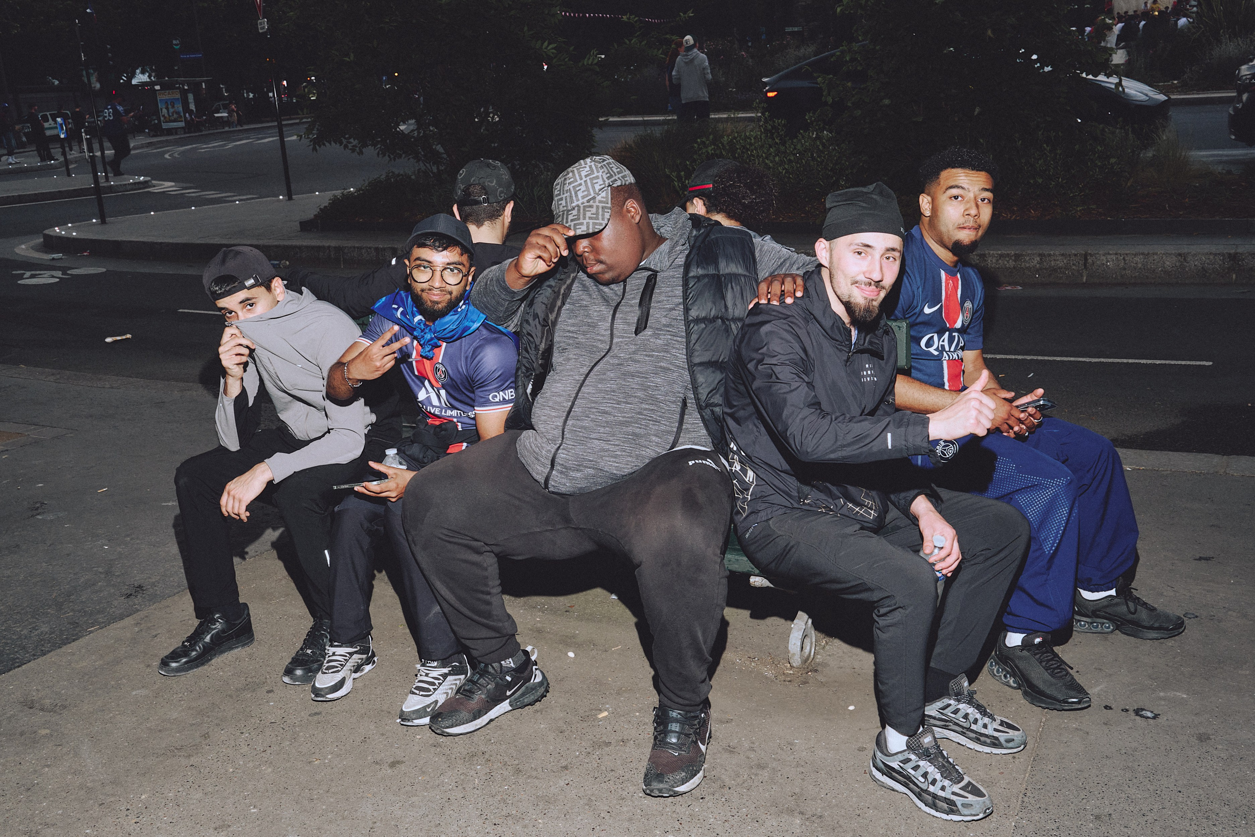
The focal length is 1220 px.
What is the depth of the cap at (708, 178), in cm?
352.6
